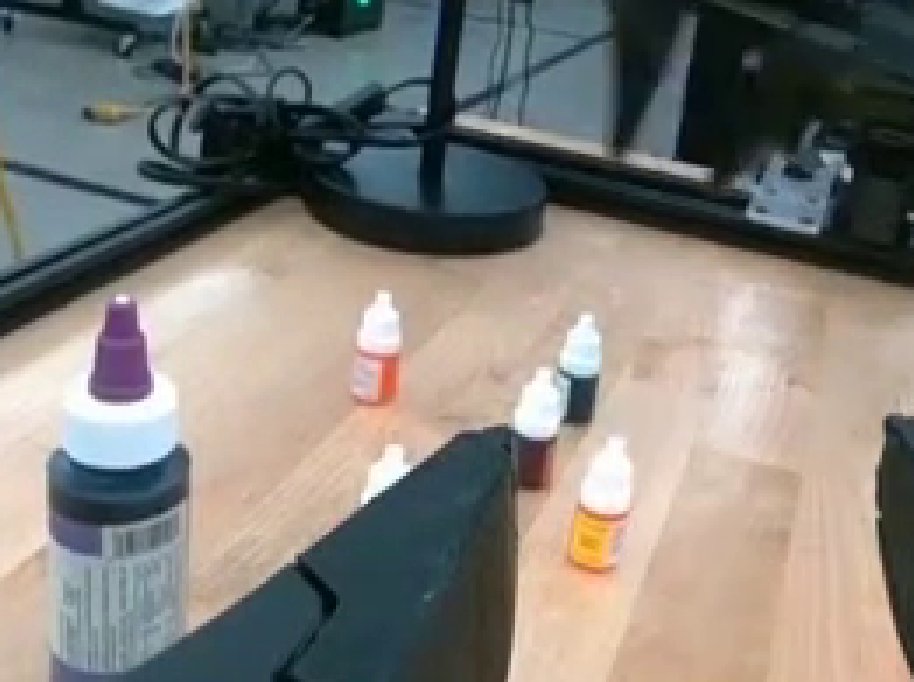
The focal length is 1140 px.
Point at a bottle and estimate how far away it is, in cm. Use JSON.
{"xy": [120, 473], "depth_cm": 27.6}
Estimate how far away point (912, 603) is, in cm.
9.6
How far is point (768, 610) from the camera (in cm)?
39.8
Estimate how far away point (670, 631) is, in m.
0.379
